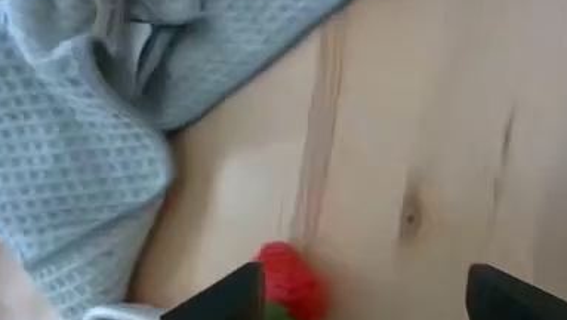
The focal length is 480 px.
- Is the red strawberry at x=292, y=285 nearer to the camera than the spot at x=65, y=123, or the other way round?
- Checking the spot at x=65, y=123 against the red strawberry at x=292, y=285, the one with less depth is the red strawberry at x=292, y=285.
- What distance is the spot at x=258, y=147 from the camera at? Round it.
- The distance between the camera and the spot at x=258, y=147 comes out to 9 inches.
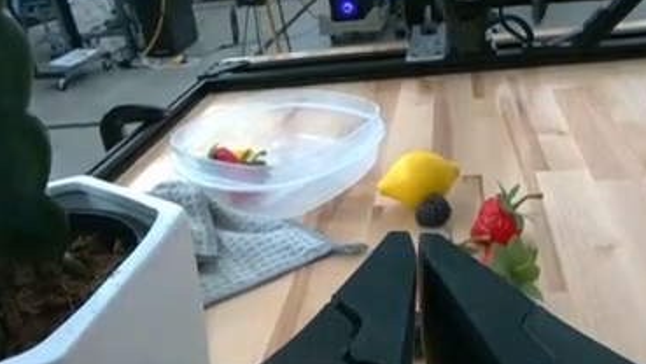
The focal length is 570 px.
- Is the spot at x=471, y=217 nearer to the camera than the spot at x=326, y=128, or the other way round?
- Checking the spot at x=326, y=128 against the spot at x=471, y=217, the one with less depth is the spot at x=471, y=217.
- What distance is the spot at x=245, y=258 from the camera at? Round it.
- The distance between the camera and the spot at x=245, y=258 comes out to 16 inches.
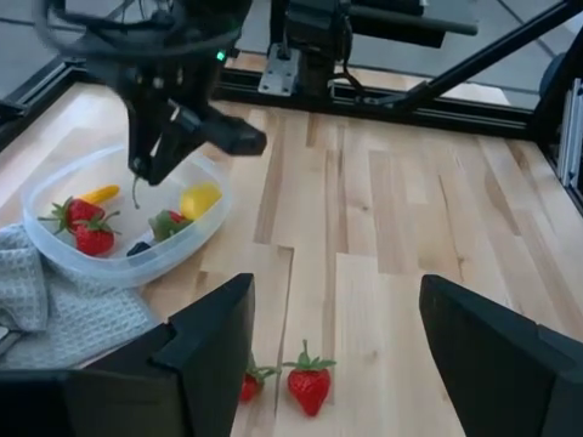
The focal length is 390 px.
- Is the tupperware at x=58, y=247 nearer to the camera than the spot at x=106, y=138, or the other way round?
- Checking the spot at x=106, y=138 against the tupperware at x=58, y=247, the one with less depth is the tupperware at x=58, y=247.
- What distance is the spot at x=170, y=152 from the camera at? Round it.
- The distance between the camera and the spot at x=170, y=152 comes out to 14 inches.
